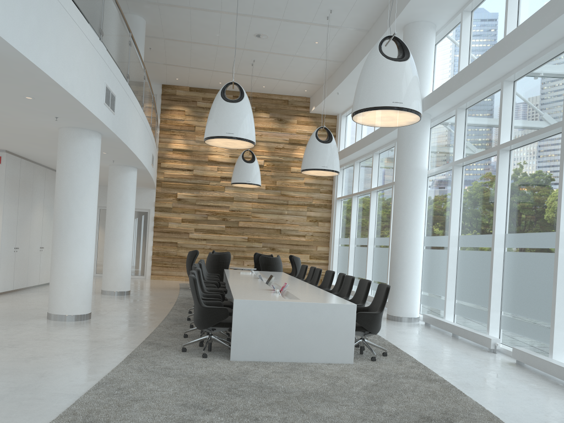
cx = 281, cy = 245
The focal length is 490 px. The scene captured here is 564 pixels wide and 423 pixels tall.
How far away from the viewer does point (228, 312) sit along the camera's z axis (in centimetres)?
589

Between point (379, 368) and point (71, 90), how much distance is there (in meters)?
5.03

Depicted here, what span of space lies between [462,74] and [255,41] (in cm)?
629

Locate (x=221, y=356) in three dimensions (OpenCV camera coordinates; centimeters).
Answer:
(-74, 135, 597)

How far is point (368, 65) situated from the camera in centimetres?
602

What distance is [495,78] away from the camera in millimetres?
7847

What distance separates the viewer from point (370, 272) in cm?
1400

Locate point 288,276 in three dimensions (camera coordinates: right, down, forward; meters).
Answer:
(0.15, 0.69, 10.71)

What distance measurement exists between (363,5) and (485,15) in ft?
9.22

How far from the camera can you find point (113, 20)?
7764 mm

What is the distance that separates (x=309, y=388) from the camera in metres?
4.81

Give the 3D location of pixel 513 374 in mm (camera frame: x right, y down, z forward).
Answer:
(2821, 1577, 5949)

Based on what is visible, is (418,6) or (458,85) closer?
(458,85)

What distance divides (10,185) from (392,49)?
30.1 ft

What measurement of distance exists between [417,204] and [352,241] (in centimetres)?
566

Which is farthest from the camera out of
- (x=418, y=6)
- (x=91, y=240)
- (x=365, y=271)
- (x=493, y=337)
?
(x=365, y=271)

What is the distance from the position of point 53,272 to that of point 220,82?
406 inches

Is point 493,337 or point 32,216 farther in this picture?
point 32,216

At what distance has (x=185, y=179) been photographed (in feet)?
55.2

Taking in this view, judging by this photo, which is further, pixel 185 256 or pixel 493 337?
pixel 185 256

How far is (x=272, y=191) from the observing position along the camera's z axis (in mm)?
17143

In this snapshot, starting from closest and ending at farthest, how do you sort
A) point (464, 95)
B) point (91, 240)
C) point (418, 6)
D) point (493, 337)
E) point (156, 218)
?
point (493, 337)
point (91, 240)
point (464, 95)
point (418, 6)
point (156, 218)

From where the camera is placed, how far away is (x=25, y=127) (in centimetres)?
802
